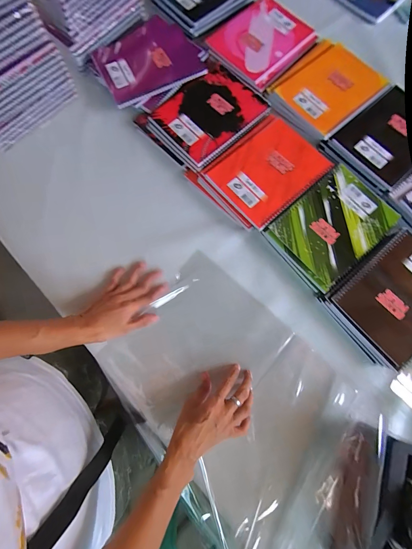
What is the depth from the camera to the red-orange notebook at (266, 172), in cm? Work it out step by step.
Edges: (230, 203), (304, 138)
Real span across the line of sight ~ 18.9 cm
Apparent span = sqrt((304 - 230)**2 + (203 - 138)**2) = 98 px
Focal length ~ 270 px
Depth = focal length * real span / apparent span = 270 * 18.9 / 98 = 52.1 cm
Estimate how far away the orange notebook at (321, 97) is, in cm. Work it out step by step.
Edges: (290, 123), (359, 58)
Real span across the line of sight ~ 19.9 cm
Apparent span = sqrt((359 - 290)**2 + (123 - 58)**2) = 95 px
Depth = focal length * real span / apparent span = 270 * 19.9 / 95 = 56.6 cm
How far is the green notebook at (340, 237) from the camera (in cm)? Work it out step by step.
Edges: (294, 262), (371, 190)
Real span across the line of sight ~ 19.3 cm
Apparent span = sqrt((371 - 294)**2 + (262 - 190)**2) = 105 px
Depth = focal length * real span / apparent span = 270 * 19.3 / 105 = 49.6 cm
